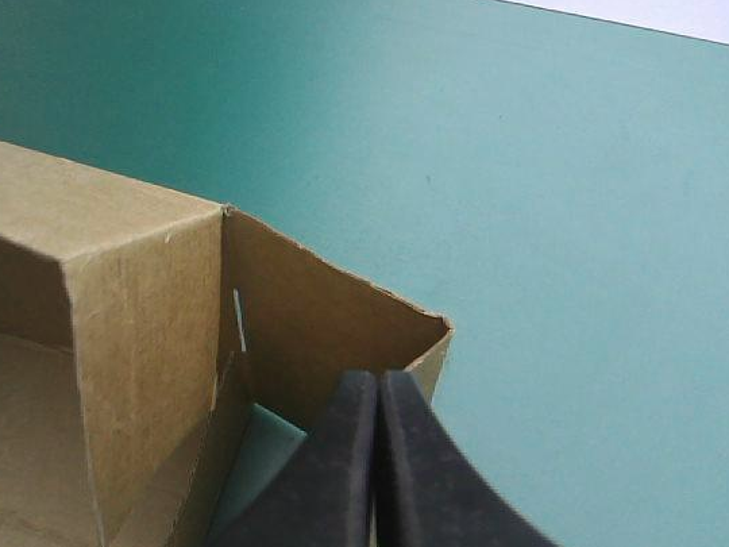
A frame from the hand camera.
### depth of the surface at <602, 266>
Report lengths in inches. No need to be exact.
19 in.

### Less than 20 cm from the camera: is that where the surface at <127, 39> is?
No.

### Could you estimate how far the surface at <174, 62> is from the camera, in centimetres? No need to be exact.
54 cm.

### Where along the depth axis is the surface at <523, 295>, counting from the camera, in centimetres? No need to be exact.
46 cm.

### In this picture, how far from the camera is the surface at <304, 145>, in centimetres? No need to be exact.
51 cm.

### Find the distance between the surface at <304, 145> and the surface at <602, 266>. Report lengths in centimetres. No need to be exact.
24 cm.

